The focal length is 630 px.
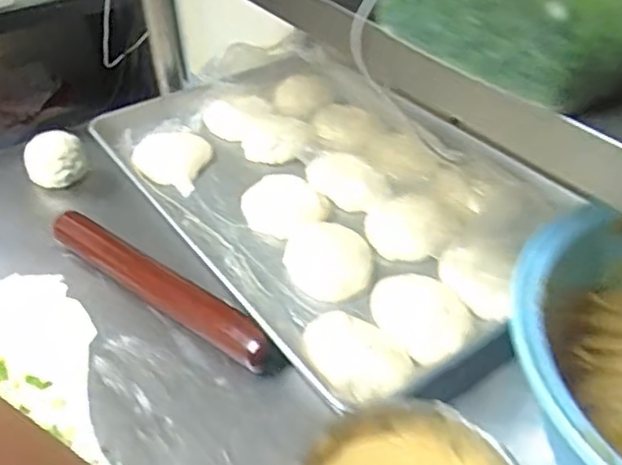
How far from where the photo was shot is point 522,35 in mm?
362

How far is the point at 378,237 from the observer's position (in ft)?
2.445

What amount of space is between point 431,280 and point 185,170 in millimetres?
382

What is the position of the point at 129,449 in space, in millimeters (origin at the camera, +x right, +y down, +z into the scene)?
(-157, 188, 549)

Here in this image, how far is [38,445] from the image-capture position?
0.353 m

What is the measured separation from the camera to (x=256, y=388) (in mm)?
588

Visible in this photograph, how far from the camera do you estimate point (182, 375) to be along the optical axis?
601 mm

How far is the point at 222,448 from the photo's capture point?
53.7cm

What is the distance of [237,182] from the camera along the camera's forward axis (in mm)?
833

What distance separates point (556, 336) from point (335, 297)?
0.728ft

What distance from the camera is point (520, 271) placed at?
19.96 inches

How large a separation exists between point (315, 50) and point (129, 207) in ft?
1.304

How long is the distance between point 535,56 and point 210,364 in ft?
1.315

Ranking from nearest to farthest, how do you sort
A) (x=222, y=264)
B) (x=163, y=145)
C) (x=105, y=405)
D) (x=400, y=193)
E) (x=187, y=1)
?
(x=105, y=405), (x=222, y=264), (x=400, y=193), (x=163, y=145), (x=187, y=1)

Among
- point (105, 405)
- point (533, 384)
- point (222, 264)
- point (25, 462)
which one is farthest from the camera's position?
point (222, 264)

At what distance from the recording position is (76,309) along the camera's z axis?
67.1 cm

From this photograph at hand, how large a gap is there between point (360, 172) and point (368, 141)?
97 millimetres

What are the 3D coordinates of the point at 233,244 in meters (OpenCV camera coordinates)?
(-0.090, 0.014, 0.738)

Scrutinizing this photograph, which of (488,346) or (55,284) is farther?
(55,284)

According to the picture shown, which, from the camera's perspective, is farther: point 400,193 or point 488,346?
point 400,193

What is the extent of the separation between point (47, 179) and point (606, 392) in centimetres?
71.2

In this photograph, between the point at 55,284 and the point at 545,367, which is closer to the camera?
the point at 545,367

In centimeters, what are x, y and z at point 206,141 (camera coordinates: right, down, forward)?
(-15.0, -13.0, 91.0)
